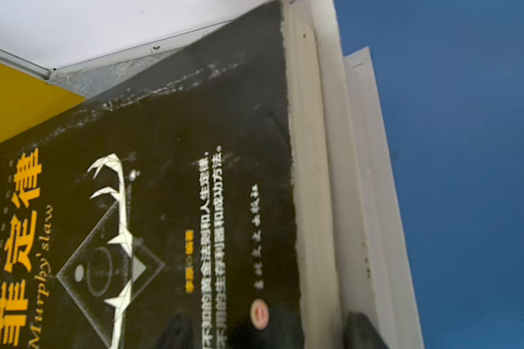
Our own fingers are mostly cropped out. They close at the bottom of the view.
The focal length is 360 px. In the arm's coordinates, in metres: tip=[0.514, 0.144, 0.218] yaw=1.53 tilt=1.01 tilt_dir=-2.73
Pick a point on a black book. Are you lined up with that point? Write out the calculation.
Black book: pixel (155, 209)
Spot straight below the gripper: (261, 337)
Offset right in the picture ≈ -0.040 m
Offset up in the picture ≈ 0.035 m
Picture right, in the arm's axes = (cos(yaw), sin(yaw)) = (cos(1.53), sin(1.53)) = (0.041, 0.999)
Picture up, in the arm's axes = (-sin(yaw), cos(yaw)) = (-0.999, 0.041)
Move = offset right × picture right + offset up × picture up = -0.040 × (0.041, 0.999) + 0.035 × (-0.999, 0.041) = (-0.037, -0.039) m
New position = tip + move = (0.514, 0.144) + (-0.037, -0.039) = (0.477, 0.105) m
Distance to move = √((-0.037)² + (-0.039)²) = 0.054 m
Lined up (within 0.02 m)? 0.054 ≥ 0.02, so no
